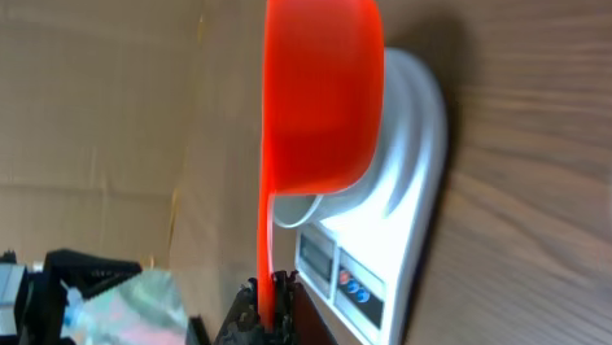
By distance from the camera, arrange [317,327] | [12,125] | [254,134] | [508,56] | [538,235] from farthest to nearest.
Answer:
[12,125] → [254,134] → [508,56] → [538,235] → [317,327]

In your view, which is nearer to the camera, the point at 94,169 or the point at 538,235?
the point at 538,235

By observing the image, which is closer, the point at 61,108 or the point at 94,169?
the point at 61,108

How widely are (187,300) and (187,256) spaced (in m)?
0.10

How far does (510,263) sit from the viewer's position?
9.74 inches

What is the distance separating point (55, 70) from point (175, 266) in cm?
54.6

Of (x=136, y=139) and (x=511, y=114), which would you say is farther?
(x=136, y=139)

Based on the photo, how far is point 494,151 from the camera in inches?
10.34

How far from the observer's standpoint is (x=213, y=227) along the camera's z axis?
30.38 inches

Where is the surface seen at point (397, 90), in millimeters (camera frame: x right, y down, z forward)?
(60, -55, 287)

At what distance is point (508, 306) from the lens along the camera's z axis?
0.25m

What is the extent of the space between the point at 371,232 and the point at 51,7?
903 millimetres

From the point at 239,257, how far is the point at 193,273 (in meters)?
0.29

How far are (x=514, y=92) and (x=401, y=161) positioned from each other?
74mm

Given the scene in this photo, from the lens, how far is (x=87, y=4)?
2.903 ft

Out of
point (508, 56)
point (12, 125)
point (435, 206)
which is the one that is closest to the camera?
point (508, 56)

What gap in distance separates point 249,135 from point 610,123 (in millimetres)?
489

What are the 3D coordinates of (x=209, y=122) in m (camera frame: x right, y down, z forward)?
(-0.202, -0.104, 0.859)

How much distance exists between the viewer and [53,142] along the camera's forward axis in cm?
92.7

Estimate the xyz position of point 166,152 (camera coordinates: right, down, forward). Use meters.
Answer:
(-0.357, -0.051, 1.045)

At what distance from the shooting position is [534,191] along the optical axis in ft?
0.79

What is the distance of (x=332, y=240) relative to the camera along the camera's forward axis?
0.37 meters

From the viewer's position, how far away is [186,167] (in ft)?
3.38
